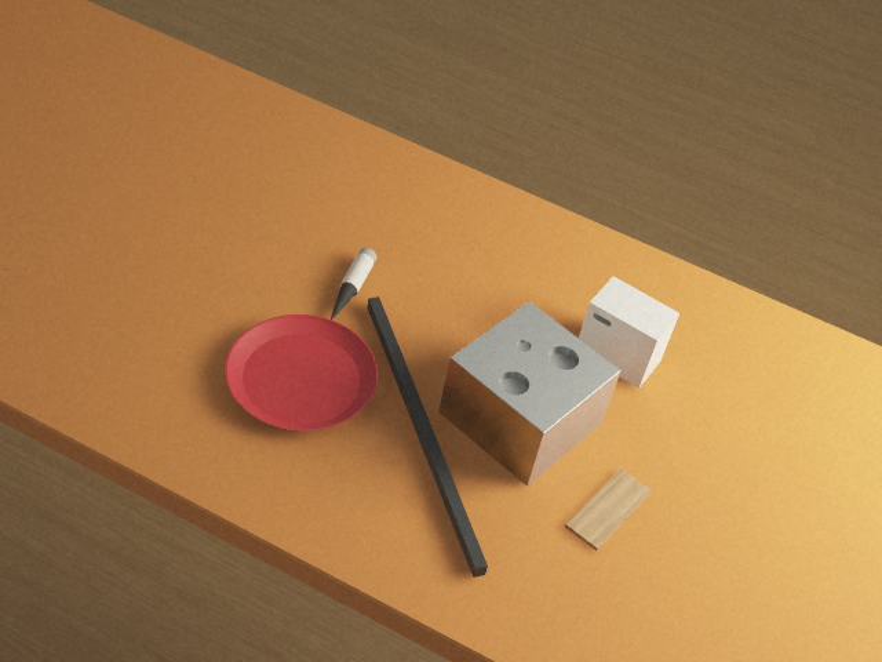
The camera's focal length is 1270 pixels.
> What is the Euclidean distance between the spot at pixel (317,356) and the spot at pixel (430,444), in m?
0.138 metres
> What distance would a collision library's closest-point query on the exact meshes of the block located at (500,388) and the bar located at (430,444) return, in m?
0.016 metres
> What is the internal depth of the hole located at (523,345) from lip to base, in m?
0.003 metres
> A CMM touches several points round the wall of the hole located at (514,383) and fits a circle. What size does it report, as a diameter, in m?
0.025 metres
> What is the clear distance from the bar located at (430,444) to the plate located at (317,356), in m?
0.015 metres
